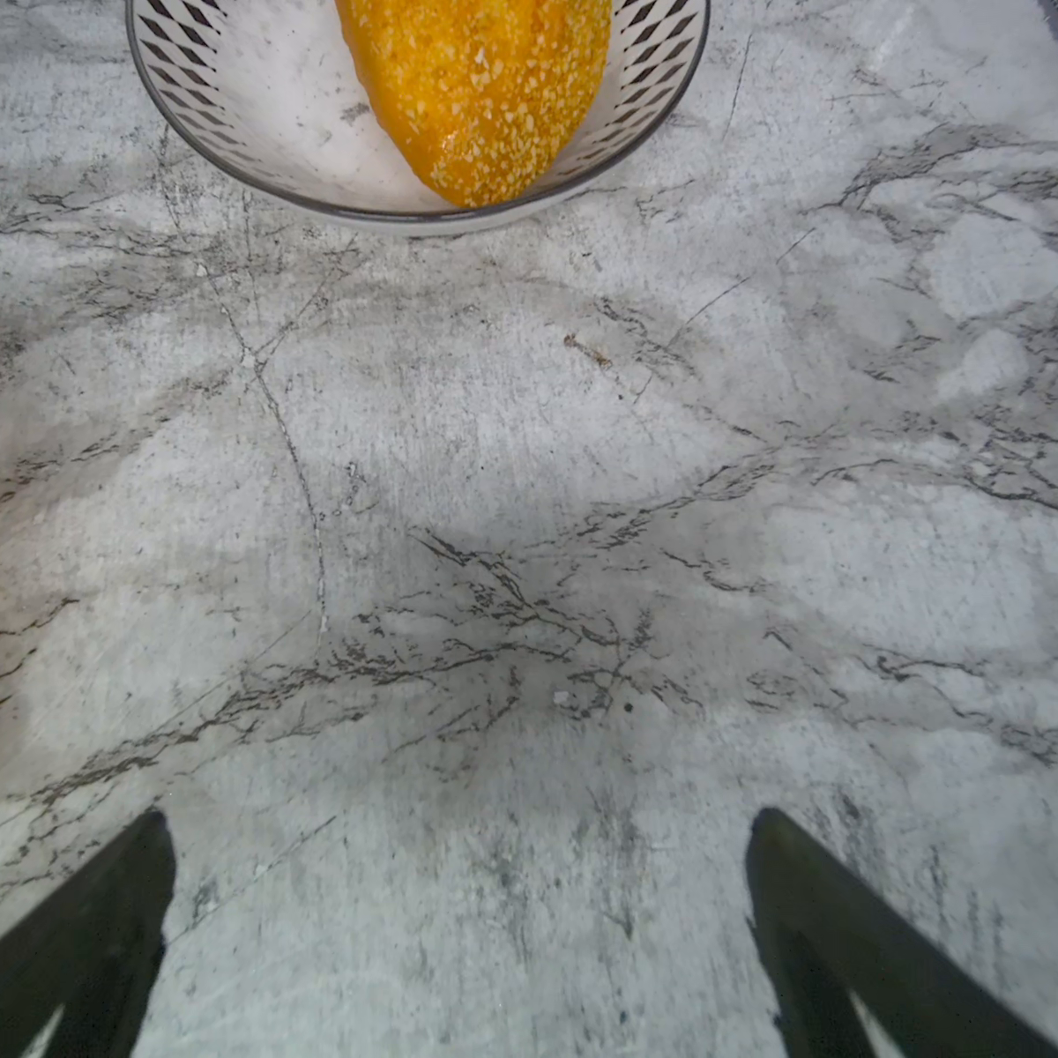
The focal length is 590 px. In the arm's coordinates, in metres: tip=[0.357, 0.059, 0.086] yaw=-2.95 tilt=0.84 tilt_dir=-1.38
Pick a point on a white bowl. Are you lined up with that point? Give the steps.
White bowl: pixel (635, 130)
Going straight down, the gripper lands at: (464, 818)
Error right in the picture ≈ 0.054 m
Error up in the picture ≈ 0.195 m
Picture right, in the arm's axes = (cos(yaw), sin(yaw)) = (cos(-2.95), sin(-2.95)) = (-0.982, -0.190)
Picture up, in the arm's axes = (-sin(yaw), cos(yaw)) = (0.190, -0.982)
Move = error right × picture right + error up × picture up = 0.054 × (-0.982, -0.190) + 0.195 × (0.190, -0.982) = (-0.016, -0.202) m
New position = tip + move = (0.357, 0.059) + (-0.016, -0.202) = (0.341, -0.143) m
Distance to move = √((-0.016)² + (-0.202)²) = 0.203 m
Lined up (within 0.02 m)? 0.203 ≥ 0.02, so no
